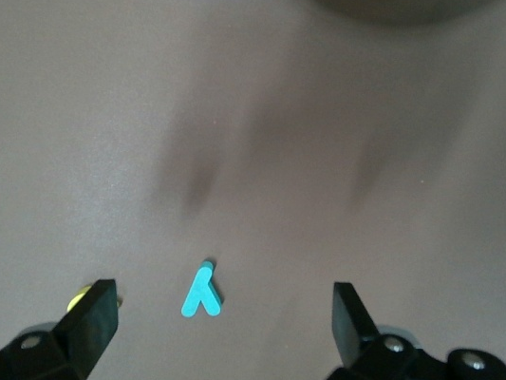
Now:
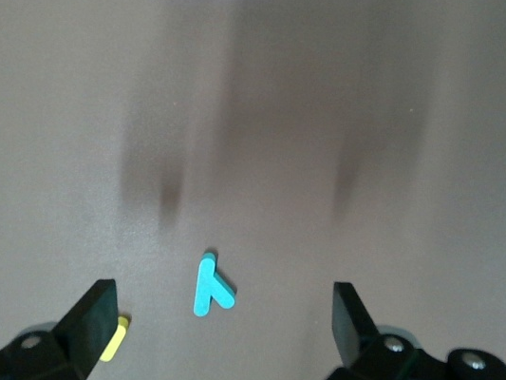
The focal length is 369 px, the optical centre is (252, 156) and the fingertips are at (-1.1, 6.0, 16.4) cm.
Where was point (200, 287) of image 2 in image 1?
[193, 291]
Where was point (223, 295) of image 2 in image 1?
[212, 302]
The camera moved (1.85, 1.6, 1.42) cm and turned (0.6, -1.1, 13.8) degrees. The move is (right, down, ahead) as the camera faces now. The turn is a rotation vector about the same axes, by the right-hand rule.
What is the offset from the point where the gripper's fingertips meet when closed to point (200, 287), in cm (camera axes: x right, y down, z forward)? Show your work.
In image 1: (193, 291)
Lens distortion: small
Without the rotation = (193, 291) rotated by (-0.6, 1.1, -13.8) degrees = (234, 304)
Disparity in x = 234 - 200 = 34 px
Pixels from centre = 234 - 252 = -18 px
Depth = (focal length × move right - pixels from centre × move ahead) / disparity = (369 × 1.85 - (-18) × 1.42) / 34 = (682.65 - (-25.56)) / 34 = 708.21 / 34 = 20.8 cm
Right of the camera = (x - centre x) × depth / focal length = (200 - 252) × 20.8 / 369 = -2.9 cm
Down from the camera = (y - centre y) × depth / focal length = (287 - 156) × 20.8 / 369 = 7.4 cm
From the fingertips = (right, down, depth) - fingertips = (-2.9, 7.4, 20.8) - (-1.1, 6.0, 16.4) = (-1.8, 1.4, 4.4) cm
Would closing now pinch that exact spot? no
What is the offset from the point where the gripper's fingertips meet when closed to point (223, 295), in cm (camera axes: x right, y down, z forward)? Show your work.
In image 1: (212, 302)
Lens distortion: small
Without the rotation = (212, 302) rotated by (-0.6, 1.1, -13.8) degrees = (255, 311)
Disparity in x = 255 - 223 = 32 px
Pixels from centre = 255 - 252 = 3 px
Depth = (focal length × move right - pixels from centre × move ahead) / disparity = (369 × 1.85 - 3 × 1.42) / 32 = (682.65 - 4.26) / 32 = 678.39 / 32 = 21.2 cm
Right of the camera = (x - centre x) × depth / focal length = (223 - 252) × 21.2 / 369 = -1.7 cm
Down from the camera = (y - centre y) × depth / focal length = (295 - 156) × 21.2 / 369 = 8.0 cm
From the fingertips = (right, down, depth) - fingertips = (-1.7, 8.0, 21.2) - (-1.1, 6.0, 16.4) = (-0.6, 2.0, 4.8) cm
Would closing now pinch that exact spot? no
